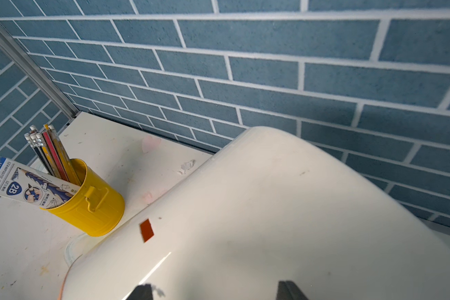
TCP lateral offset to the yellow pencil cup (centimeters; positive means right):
-20
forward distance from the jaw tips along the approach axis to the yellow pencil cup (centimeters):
25
